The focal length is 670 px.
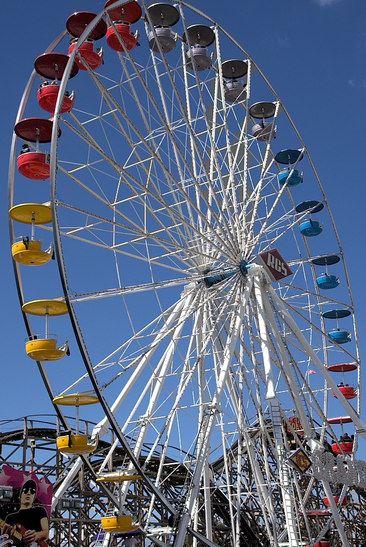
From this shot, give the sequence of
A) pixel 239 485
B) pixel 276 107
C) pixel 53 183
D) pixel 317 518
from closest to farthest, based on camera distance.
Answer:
pixel 53 183, pixel 239 485, pixel 276 107, pixel 317 518

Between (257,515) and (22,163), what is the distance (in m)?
20.8

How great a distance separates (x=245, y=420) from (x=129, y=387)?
10.8 feet

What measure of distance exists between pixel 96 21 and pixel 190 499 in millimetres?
10354

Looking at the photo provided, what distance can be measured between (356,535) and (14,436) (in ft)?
54.8

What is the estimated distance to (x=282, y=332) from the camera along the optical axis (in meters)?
18.4

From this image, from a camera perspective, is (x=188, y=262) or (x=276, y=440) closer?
(x=276, y=440)

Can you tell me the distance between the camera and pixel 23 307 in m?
13.2

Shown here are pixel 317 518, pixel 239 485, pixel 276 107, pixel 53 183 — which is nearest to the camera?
pixel 53 183

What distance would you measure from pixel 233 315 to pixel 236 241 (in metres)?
2.04

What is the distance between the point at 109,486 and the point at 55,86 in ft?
43.2

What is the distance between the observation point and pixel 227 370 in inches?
599

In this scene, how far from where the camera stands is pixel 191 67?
20.3 metres

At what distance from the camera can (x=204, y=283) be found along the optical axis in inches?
703

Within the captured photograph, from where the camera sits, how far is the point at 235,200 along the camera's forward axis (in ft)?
58.2

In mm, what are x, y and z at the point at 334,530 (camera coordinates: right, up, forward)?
(6535, -11056, 28866)

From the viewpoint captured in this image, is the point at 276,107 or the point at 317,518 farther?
the point at 317,518

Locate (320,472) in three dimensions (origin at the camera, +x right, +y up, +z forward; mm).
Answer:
(3037, -4420, 14862)

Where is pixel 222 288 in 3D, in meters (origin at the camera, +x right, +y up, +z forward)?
(1.06, -0.41, 17.85)

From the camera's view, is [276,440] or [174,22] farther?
[174,22]

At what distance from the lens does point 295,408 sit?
54.4ft

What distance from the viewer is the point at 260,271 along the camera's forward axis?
680 inches

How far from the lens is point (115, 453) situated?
2531cm
